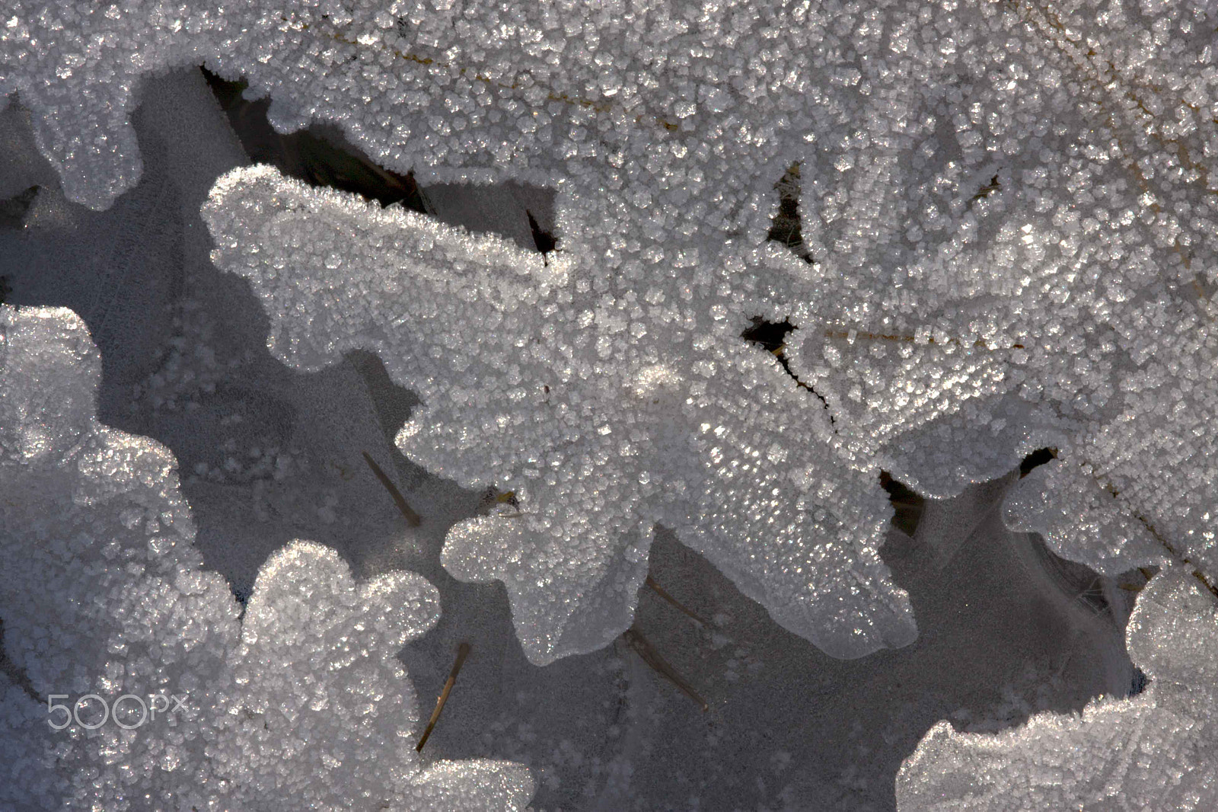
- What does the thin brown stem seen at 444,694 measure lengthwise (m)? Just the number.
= 0.013
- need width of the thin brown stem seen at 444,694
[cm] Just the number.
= 0.1
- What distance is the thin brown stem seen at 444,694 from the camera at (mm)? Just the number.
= 101
